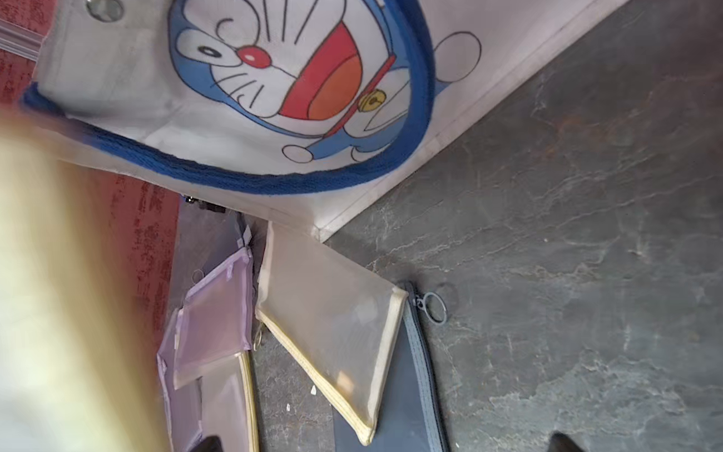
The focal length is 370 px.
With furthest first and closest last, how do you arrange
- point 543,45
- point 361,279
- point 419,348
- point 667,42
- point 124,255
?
1. point 124,255
2. point 361,279
3. point 419,348
4. point 543,45
5. point 667,42

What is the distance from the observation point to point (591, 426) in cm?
18.4

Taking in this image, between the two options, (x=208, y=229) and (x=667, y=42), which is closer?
(x=667, y=42)

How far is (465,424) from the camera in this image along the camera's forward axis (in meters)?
0.236

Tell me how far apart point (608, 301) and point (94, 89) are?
274 mm

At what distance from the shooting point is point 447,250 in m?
0.272

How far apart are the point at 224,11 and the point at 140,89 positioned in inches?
2.40

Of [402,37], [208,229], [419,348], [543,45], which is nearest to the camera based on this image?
[402,37]

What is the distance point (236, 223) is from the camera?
56.6 centimetres

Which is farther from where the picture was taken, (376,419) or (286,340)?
(286,340)

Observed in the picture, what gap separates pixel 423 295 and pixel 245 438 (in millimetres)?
287

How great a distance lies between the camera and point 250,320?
43.7 centimetres

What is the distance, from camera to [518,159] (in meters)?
0.243

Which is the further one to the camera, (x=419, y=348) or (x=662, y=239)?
(x=419, y=348)

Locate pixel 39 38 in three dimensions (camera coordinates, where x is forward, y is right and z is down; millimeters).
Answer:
(712, -571, -307)

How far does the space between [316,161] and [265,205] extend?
2.86 inches

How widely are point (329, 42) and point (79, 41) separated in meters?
0.108

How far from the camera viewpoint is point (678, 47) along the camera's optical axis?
7.41 inches

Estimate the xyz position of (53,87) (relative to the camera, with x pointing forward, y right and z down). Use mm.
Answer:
(180, -139, -57)

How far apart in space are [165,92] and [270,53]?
0.209ft

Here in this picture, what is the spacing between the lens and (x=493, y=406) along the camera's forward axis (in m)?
0.224

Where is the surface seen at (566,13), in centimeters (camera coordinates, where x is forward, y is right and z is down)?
(22.7, 12.4, -11.8)

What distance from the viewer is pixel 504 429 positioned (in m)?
0.217
